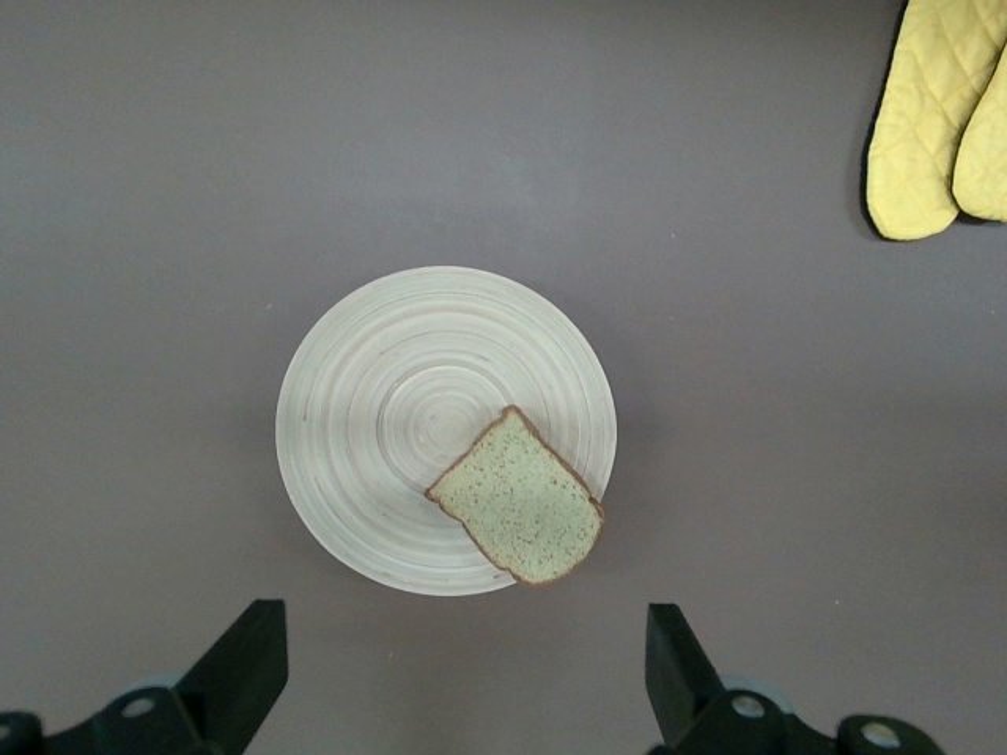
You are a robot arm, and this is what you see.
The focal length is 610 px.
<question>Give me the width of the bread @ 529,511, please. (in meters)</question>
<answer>0.140 meters</answer>
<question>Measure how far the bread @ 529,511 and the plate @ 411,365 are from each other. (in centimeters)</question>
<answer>16.8 centimeters</answer>
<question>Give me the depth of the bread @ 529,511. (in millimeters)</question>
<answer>541 millimeters</answer>
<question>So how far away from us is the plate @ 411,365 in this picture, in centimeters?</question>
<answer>55.2 centimeters</answer>
